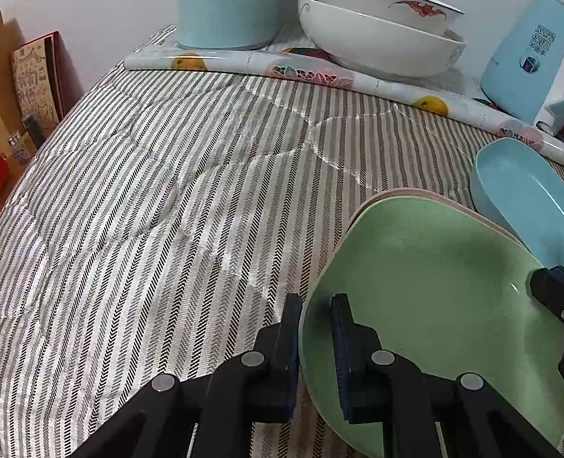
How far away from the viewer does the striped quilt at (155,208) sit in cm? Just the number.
17.1
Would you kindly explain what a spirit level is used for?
A spirit level is used to check whether a surface is perfectly horizontal or vertical.
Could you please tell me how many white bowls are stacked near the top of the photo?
There are two white bowls in the stack.
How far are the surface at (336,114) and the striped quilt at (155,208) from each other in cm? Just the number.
16.4
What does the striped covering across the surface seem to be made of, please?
Quilted, woven fabric
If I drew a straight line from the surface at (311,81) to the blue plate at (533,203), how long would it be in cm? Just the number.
24.1
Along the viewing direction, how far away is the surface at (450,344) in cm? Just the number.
13.3
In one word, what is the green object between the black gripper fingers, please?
Plate
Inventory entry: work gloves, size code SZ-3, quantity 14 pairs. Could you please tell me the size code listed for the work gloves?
The size code is SZ-3.
